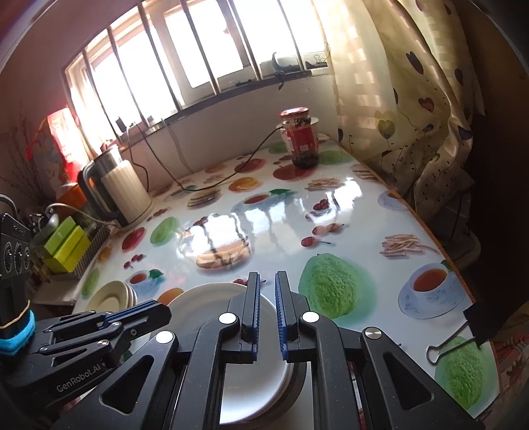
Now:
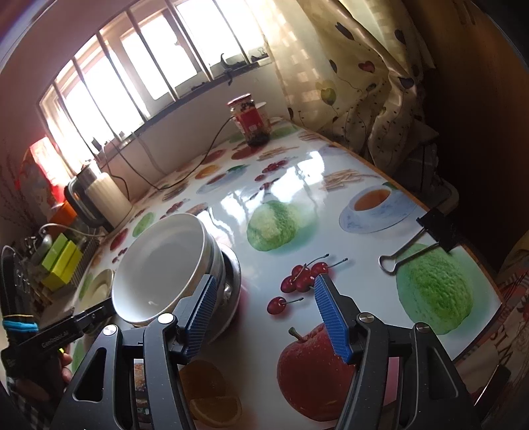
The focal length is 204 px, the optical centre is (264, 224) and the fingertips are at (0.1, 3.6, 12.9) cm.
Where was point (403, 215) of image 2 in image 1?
[453, 304]
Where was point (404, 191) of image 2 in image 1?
[457, 274]
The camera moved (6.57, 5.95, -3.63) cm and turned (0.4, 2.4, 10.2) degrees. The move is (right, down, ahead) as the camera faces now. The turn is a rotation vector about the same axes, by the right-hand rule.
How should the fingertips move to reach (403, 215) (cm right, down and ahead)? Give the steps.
Match in image 1: (453, 304)
Lens distortion: too large to triangulate
Estimated depth ≈ 17.9 cm
Right of the camera ≈ 14.8 cm
Down from the camera ≈ -0.9 cm
From the fingertips = (right, down, depth) − fingertips = (14.8, -0.9, 17.9) − (0.1, 3.6, 12.9) = (14.7, -4.5, 5.0) cm
Would the fingertips close on that exact spot? no
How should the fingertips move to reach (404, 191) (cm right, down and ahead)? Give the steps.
Match in image 1: (457, 274)
Lens distortion: too large to triangulate
Estimated depth ≈ 20.1 cm
Right of the camera ≈ 16.9 cm
Down from the camera ≈ -4.1 cm
From the fingertips = (right, down, depth) − fingertips = (16.9, -4.1, 20.1) − (0.1, 3.6, 12.9) = (16.8, -7.7, 7.2) cm
Would the fingertips close on that exact spot? no
